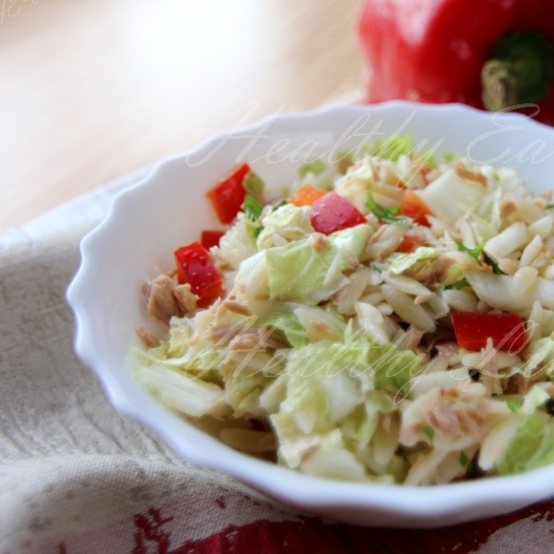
Prompt: How much distance separates the camera from the diced red bell pepper seen at 489,329 in cm? Just the number.
Response: 27.8

Prompt: Estimate the camera's range to pixel 443,330. (Unit: cm) Just the number.
Response: 28.5

Prompt: Need to know the nearer one: the green pepper stem seen at 517,71 or the white cabbage stalk seen at 545,291.
Response: white cabbage stalk

Prompt: Is pixel 347,132 more remote from the camera than the scalloped bowl rim seen at 398,495?
Response: yes

Prompt: Taking 33 cm as the threshold, is pixel 407,459 beyond it from the camera?
Response: no

Prompt: Find the depth of pixel 337,341. (Unit: cm) Just the number.
Response: 26.7

Prompt: For the log: distance between the diced red bell pepper seen at 489,329 and the scalloped bowl rim seen at 398,495 in cm? Just the number.
Response: 6.1

